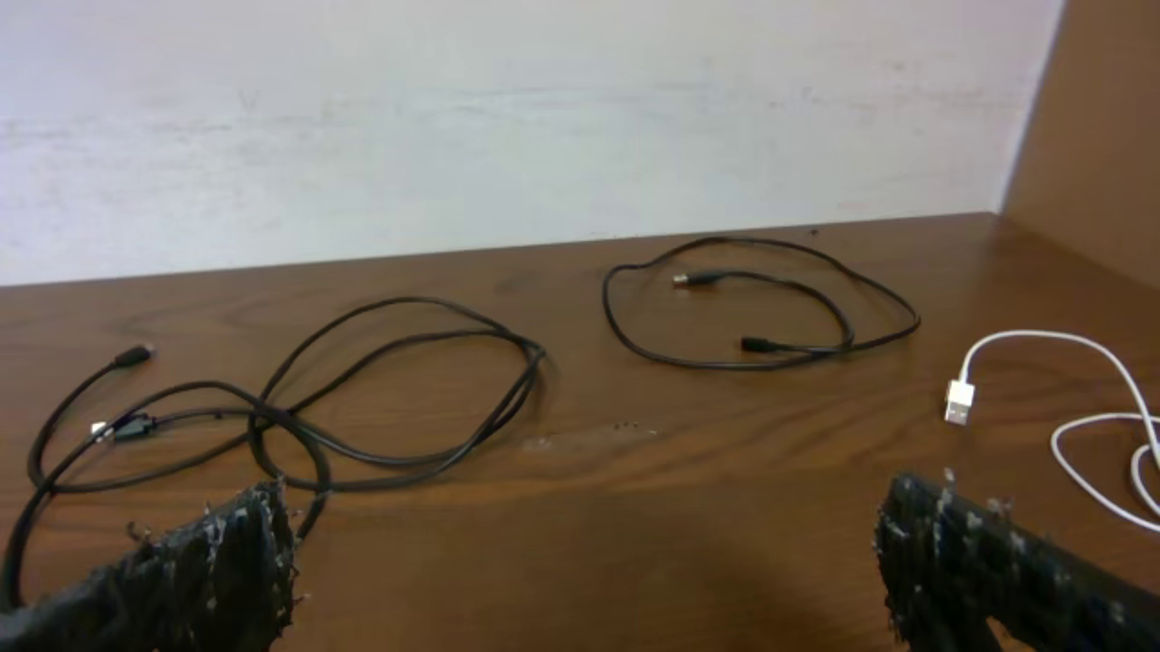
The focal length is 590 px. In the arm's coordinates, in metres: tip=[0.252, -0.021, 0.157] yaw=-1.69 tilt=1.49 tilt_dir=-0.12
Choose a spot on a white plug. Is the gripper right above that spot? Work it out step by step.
White plug: pixel (963, 399)
Where the gripper would land: below the picture
Error right in the picture ≈ 0.231 m
Error up in the picture ≈ 0.228 m
Picture right, in the arm's axes = (cos(yaw), sin(yaw)) = (cos(-1.69), sin(-1.69)) = (-0.119, -0.993)
Picture up, in the arm's axes = (-sin(yaw), cos(yaw)) = (0.993, -0.119)
Move = error right * picture right + error up * picture up = 0.231 * (-0.119, -0.993) + 0.228 * (0.993, -0.119) = (0.199, -0.257) m
New position = tip + move = (0.252, -0.021) + (0.199, -0.257) = (0.451, -0.278) m
Length of the move = sqrt(0.199^2 + (-0.257)^2) = 0.325 m
Lined up (within 0.02 m)? 0.325 >= 0.02, so no
